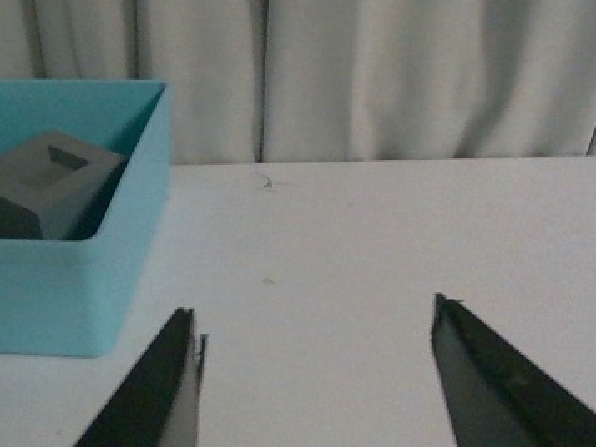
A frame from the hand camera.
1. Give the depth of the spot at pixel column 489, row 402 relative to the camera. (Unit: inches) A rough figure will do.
3 inches
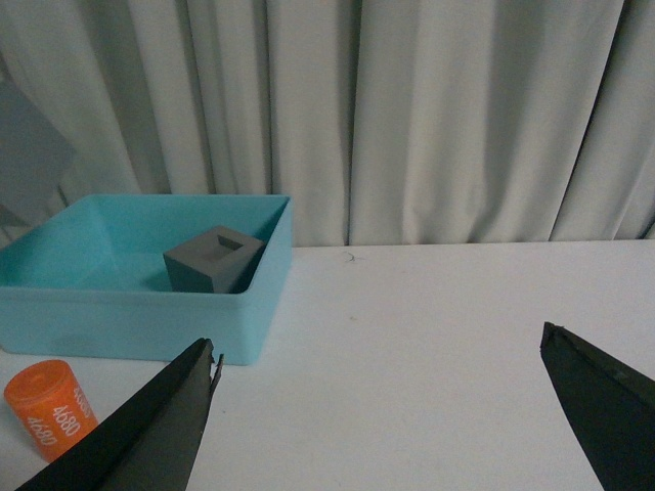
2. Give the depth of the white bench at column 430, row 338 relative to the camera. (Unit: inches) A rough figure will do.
19 inches
